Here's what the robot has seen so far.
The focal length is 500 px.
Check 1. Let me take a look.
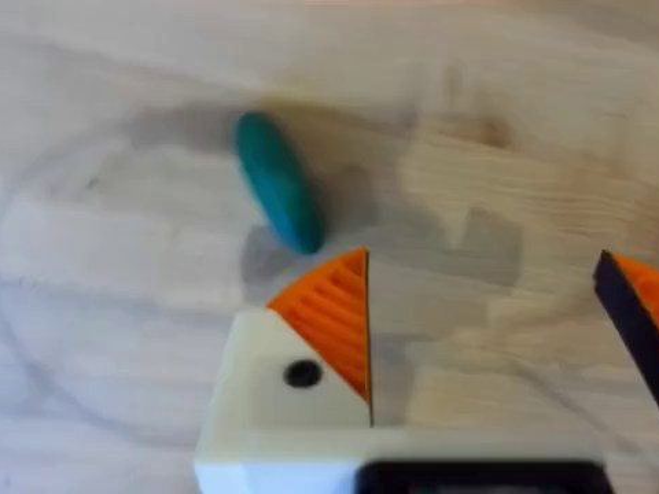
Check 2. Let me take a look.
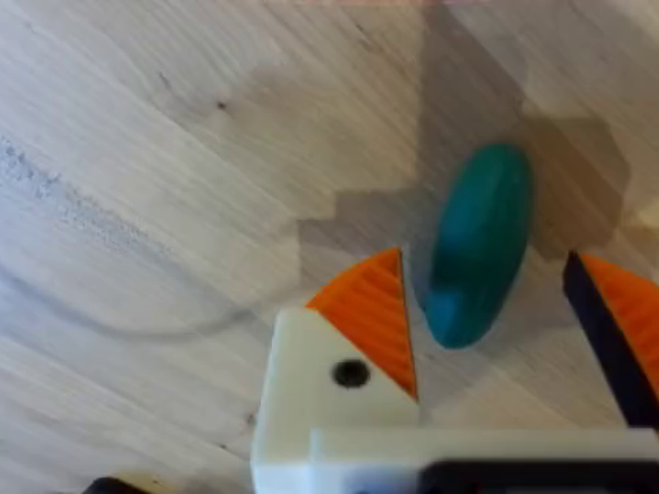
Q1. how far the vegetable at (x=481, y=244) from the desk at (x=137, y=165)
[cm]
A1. 12.9cm

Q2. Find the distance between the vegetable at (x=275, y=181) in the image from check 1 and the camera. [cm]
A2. 27.9cm.

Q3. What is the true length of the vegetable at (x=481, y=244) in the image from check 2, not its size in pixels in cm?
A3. About 8.2cm, I think.

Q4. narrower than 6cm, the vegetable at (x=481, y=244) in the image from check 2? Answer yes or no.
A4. yes

